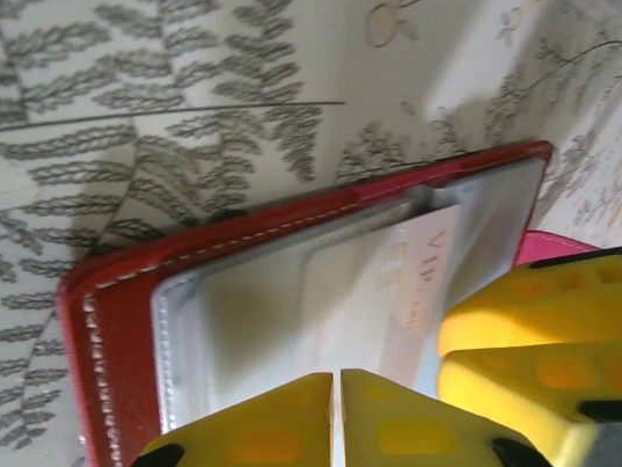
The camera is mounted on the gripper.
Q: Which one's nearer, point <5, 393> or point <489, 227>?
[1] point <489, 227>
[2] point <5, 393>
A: 2
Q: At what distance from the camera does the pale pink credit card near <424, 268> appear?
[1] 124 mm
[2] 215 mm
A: 1
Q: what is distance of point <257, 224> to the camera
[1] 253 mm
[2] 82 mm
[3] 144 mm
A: 2
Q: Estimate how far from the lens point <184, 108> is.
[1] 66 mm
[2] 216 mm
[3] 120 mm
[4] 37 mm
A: 1
